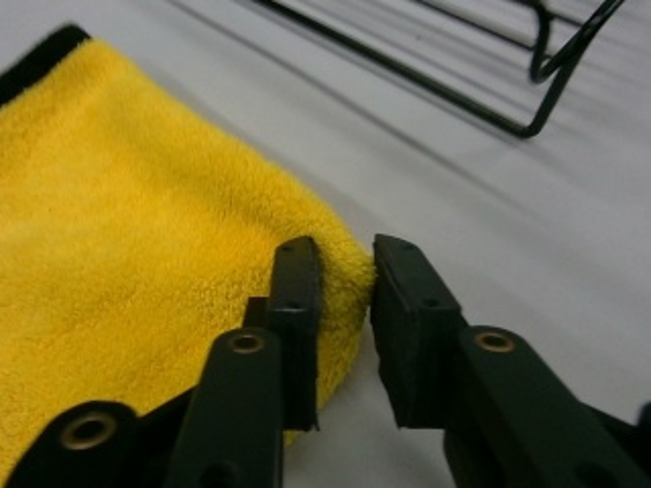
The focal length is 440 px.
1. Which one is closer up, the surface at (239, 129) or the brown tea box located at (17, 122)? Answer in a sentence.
I can't find the brown tea box in this picture.
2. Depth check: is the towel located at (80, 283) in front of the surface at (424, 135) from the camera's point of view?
Yes
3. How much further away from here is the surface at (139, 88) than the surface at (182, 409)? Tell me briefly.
Around 9.6 centimetres deeper.
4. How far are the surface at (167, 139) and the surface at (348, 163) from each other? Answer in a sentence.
They're about 6.1 centimetres apart.
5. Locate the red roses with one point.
I can't tell, because I don't see any red roses.
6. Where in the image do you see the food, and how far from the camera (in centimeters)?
I can't tell, because I don't see any food.
